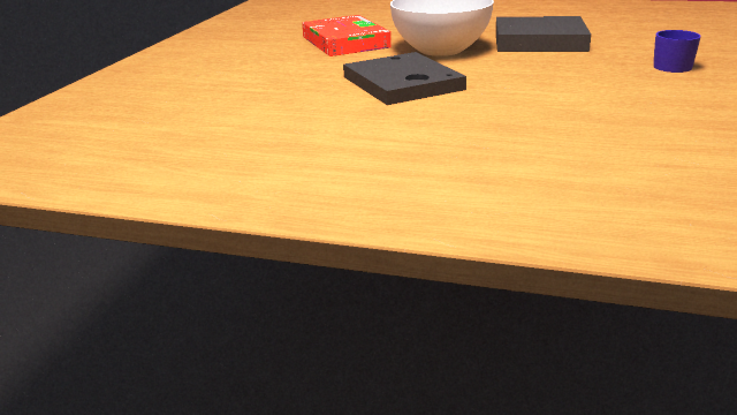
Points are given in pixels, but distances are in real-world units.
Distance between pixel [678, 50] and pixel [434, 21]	37.2 cm
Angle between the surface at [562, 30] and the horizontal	2 deg
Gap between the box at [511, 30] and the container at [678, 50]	11.4 cm
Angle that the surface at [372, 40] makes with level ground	90 deg
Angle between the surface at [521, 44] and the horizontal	90 deg
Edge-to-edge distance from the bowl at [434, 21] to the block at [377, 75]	2.7 cm
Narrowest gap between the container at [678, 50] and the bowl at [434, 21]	26.0 cm
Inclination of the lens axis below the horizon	28 deg
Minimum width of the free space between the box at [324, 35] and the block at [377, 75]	11.9 cm
